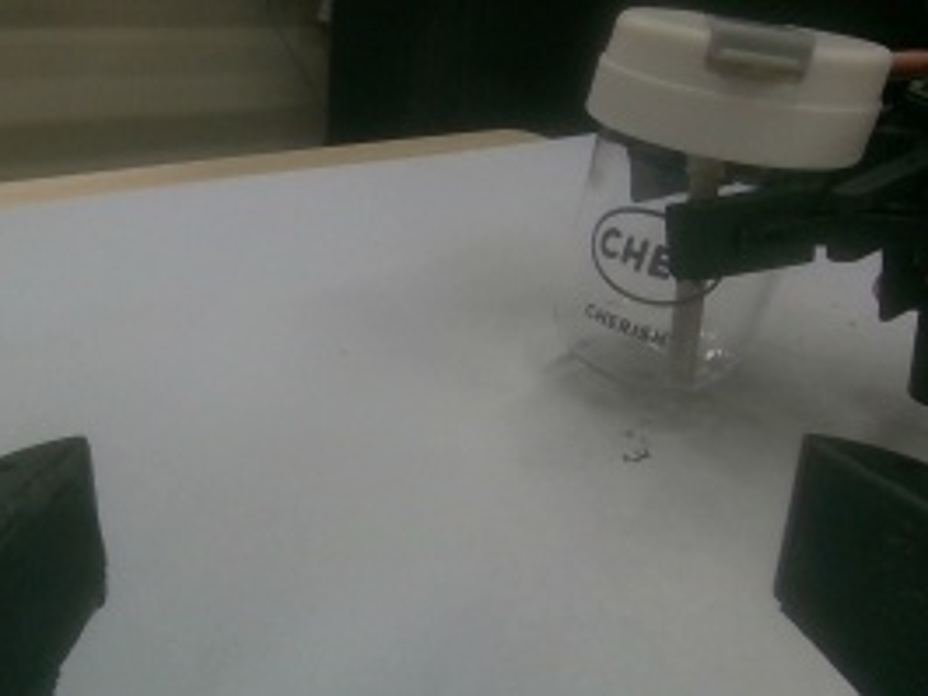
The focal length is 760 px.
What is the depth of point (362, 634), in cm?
18.5
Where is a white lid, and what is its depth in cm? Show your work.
Position in the image: (737, 92)
Endpoints: (601, 70), (878, 112)
Span in pixels = √((878 - 601)² + (112 - 70)²) = 280 px
Physical span ≈ 7.8 cm
Distance = focal length × physical span / span in pixels = 760 × 7.8 / 280 = 21.2 cm
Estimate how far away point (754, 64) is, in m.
0.204
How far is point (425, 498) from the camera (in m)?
0.231
